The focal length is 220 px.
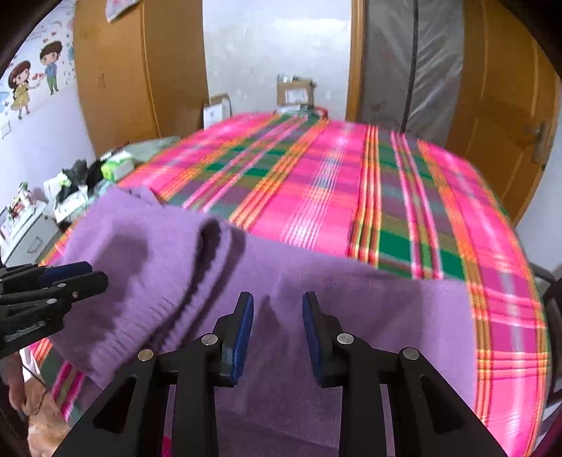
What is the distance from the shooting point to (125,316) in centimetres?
11.7

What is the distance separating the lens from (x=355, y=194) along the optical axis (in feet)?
0.86

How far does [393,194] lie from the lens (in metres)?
0.26

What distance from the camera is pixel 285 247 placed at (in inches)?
7.03

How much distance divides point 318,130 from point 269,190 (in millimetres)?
283

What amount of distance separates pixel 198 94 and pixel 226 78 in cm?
21.7

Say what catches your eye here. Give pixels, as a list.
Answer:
- bed stand wooden wardrobe doors (141, 70)
- cluttered side table (70, 183)

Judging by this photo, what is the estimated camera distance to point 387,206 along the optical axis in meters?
0.25

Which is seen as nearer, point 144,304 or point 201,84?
point 144,304

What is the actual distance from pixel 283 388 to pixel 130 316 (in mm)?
110

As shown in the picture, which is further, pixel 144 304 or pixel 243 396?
pixel 144 304

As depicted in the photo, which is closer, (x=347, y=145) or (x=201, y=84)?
(x=347, y=145)

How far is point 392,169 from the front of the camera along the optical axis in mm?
317

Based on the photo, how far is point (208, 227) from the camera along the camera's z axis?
151 mm

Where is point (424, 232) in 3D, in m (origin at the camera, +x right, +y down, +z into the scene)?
(0.169, -0.010, 0.214)

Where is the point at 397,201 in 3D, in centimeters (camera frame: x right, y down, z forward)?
(15.5, -5.4, 25.5)

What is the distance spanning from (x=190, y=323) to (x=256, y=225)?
0.409 ft

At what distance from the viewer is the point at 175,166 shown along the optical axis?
342 millimetres
